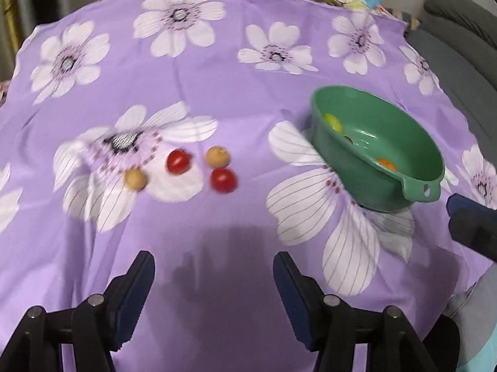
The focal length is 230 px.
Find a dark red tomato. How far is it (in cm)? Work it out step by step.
Position in the image: (223, 180)
Opposite edges: (210, 180), (237, 180)
Size in pixels = 237 − 210 = 27 px
True size ≈ 2.8 cm
Distance = focal length × true size ÷ size in pixels = 230 × 2.8 ÷ 27 = 23.9 cm
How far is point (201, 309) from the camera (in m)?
0.17
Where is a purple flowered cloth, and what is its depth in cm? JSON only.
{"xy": [120, 83], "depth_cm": 42.7}
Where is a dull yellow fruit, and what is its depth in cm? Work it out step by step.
Position in the image: (216, 156)
Opposite edges: (205, 157), (230, 157)
Size in pixels = 230 − 205 = 25 px
True size ≈ 2.9 cm
Distance = focal length × true size ÷ size in pixels = 230 × 2.9 ÷ 25 = 26.7 cm
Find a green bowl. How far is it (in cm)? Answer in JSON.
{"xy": [381, 130], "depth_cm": 29.2}
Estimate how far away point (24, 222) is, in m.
0.21
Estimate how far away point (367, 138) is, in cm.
30.6
